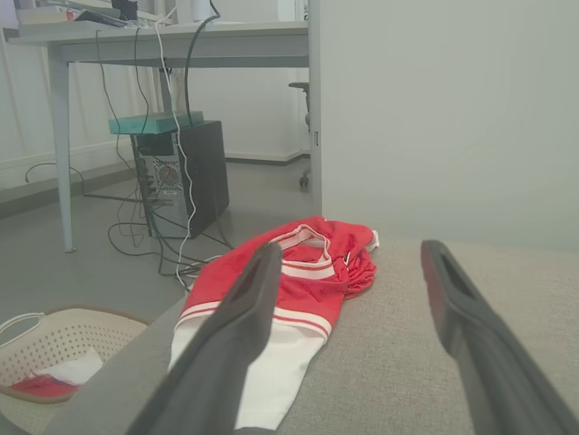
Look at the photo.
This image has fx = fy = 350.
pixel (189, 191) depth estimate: 151.1 centimeters.
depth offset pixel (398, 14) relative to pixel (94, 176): -161.9 centimeters.
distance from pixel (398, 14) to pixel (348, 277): 62.2 centimeters.
